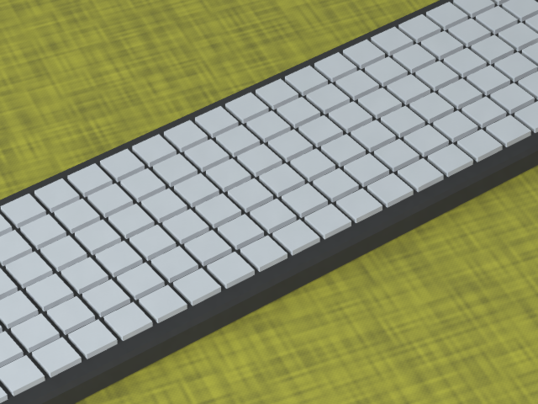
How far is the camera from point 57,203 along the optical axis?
95.9 centimetres

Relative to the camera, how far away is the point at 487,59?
1.040 meters

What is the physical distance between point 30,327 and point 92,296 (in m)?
0.033

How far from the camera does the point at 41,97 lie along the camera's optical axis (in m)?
1.050

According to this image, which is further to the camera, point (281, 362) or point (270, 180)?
point (270, 180)

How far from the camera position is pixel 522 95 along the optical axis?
1.015 metres

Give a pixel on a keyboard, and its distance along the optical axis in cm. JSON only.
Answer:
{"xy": [261, 194], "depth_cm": 96.1}

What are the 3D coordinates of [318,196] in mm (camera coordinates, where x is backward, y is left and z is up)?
(-959, -24, 3)

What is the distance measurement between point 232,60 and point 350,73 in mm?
73

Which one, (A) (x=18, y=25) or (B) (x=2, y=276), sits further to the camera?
(A) (x=18, y=25)

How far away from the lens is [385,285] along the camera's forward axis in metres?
0.935

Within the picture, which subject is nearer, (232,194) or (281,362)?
(281,362)

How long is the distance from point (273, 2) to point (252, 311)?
25.0cm

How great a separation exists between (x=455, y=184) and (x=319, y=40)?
154 mm

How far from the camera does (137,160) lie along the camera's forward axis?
3.223 ft

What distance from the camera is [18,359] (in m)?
0.880

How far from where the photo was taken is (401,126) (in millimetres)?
998

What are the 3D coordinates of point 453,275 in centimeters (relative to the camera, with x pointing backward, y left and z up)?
(-94.0, -8.8, -3.5)
